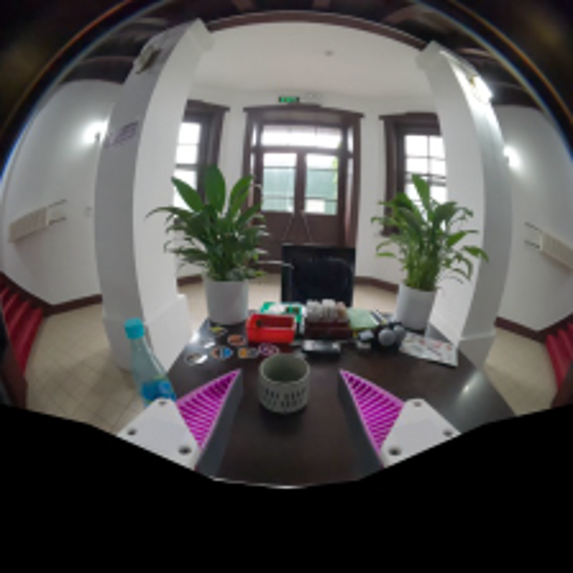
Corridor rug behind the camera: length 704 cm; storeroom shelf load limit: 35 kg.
**Question:** Identify the one closer to the camera: the small grey-green cup at pixel 285,384 or the surface at 157,221.
**Answer:** The small grey-green cup at pixel 285,384.

**Question:** Estimate the real-world distance between the surface at 213,113 and the blue cap at pixel 134,328.
**Answer:** About 3821 millimetres.

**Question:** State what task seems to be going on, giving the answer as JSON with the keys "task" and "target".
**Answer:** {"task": "reaching towards an object on the table, perhaps to grasp it", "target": "grey-green patterned pot"}

**Question:** What's the straight distance from the dark table at pixel 308,456 over to the small grey-green cup at pixel 285,384?
**Answer:** About 139 millimetres.

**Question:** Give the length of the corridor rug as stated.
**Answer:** 704 cm

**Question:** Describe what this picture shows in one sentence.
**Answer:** A fisheye view from a gripper with purple ribbed fingers shows a dark table holding a grey-green pot, a bottle, a red tray and two potted plants, in a white-walled room with dark-framed windows and doors.

**Question:** Measure how far the surface at 257,144 and the surface at 157,221 are from each other.
**Answer:** About 2803 millimetres.

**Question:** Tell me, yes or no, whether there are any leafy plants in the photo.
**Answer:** Yes, there are.

